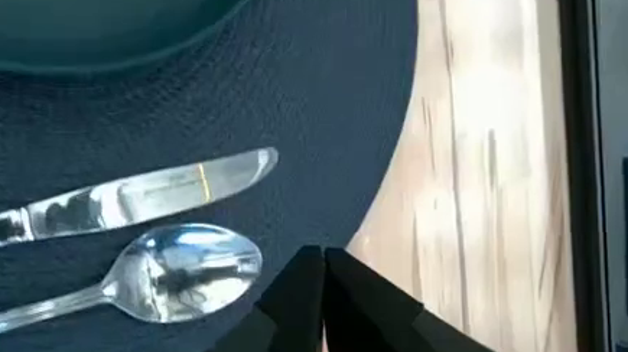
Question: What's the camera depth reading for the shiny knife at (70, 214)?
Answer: 170 mm

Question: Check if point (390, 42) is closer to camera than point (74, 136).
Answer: nope

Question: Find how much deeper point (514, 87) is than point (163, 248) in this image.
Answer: 168 mm

